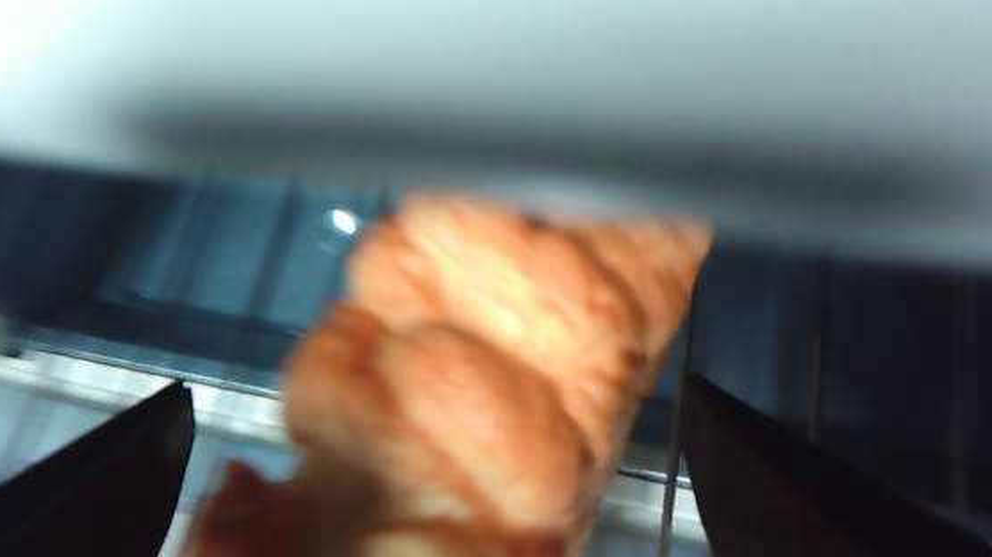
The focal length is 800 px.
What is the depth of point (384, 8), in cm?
8.3
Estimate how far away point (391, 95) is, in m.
0.10
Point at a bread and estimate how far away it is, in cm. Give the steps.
Location: (466, 393)
Opposite edges: (292, 359), (600, 496)
Span in the image = √((600 − 292)² + (496 − 359)²) = 337 px
Physical span ≈ 5.4 cm
Distance = focal length × physical span ÷ span in the image = 800 × 5.4 ÷ 337 = 12.8 cm
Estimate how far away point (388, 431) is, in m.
0.12
